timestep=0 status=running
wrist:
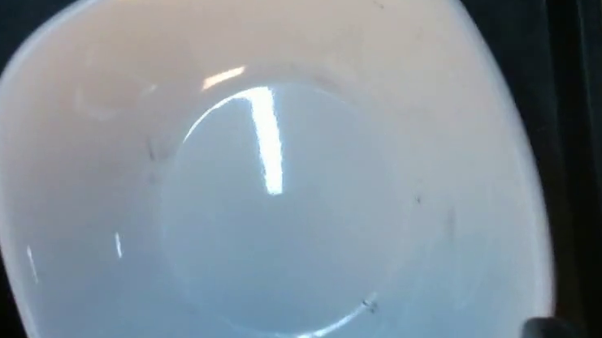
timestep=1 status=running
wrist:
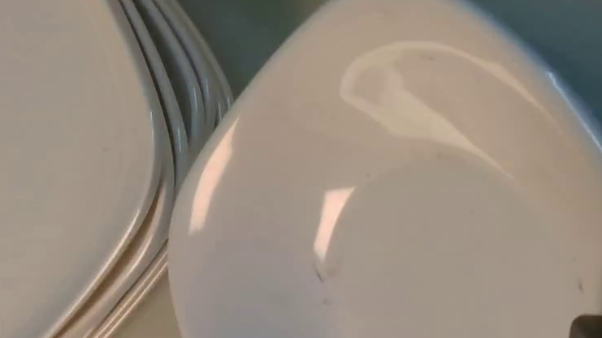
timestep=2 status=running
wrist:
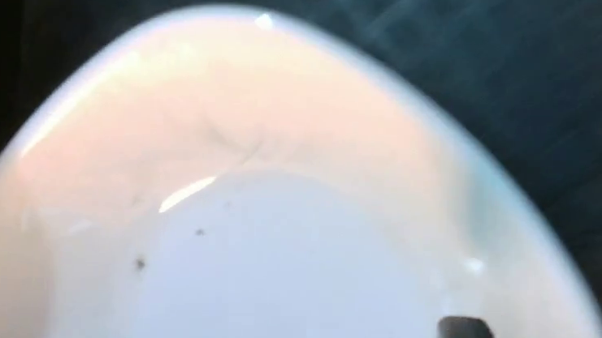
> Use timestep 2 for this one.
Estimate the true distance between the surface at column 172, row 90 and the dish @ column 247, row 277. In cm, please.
4.3cm
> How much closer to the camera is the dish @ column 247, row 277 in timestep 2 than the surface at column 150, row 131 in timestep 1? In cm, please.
9.0cm
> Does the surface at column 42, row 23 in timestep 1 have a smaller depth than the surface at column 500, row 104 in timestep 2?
nope
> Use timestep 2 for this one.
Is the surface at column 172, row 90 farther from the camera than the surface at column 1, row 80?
nope
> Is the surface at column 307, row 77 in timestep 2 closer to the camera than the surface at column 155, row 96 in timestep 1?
yep
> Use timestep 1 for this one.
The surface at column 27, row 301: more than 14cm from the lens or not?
yep
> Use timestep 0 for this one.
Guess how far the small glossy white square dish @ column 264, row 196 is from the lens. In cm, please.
19.4cm
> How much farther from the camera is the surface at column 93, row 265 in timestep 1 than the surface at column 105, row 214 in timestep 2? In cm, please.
10.1cm
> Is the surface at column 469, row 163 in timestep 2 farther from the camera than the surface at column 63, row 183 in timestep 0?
nope
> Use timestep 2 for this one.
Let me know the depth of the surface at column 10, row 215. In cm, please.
15.3cm
